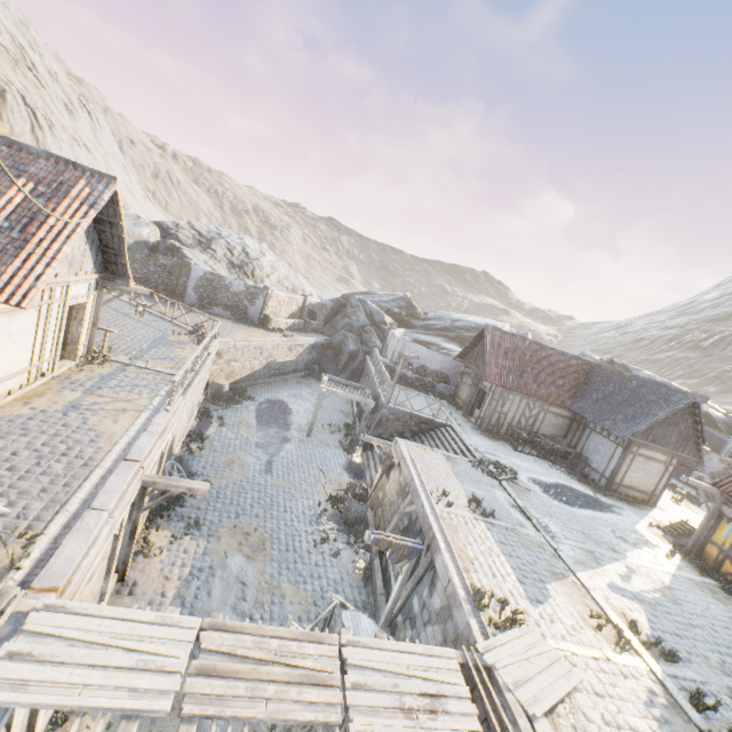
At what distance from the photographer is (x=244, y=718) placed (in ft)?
14.4

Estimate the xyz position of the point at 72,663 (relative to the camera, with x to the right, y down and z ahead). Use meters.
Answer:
(-3.47, 3.52, 4.33)

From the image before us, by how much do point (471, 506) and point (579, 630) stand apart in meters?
4.42

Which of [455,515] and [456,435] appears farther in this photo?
[456,435]

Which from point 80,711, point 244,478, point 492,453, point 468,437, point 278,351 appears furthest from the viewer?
point 278,351

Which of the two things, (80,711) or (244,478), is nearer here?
(80,711)

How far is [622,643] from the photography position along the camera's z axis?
805cm

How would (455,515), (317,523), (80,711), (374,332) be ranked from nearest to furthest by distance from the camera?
(80,711), (455,515), (317,523), (374,332)

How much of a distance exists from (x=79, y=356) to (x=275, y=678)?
39.7ft

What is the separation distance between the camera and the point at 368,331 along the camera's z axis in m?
35.4

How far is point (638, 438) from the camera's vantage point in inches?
706

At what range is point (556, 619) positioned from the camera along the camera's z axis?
27.2 feet

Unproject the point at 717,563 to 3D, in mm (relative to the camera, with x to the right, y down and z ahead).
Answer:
(12905, 7239, 13430)

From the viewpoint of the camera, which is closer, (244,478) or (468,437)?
(244,478)

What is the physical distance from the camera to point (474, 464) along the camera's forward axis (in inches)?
621

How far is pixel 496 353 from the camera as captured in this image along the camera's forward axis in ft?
72.8

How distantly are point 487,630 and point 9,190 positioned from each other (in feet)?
45.2

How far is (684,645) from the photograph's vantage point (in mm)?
8969

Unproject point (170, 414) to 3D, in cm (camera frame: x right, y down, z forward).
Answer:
(-583, 145, 1094)

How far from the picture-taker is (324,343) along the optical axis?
33.9 m

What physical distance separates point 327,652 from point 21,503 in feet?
19.4

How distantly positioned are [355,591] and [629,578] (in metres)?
8.42

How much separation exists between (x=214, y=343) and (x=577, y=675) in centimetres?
1907
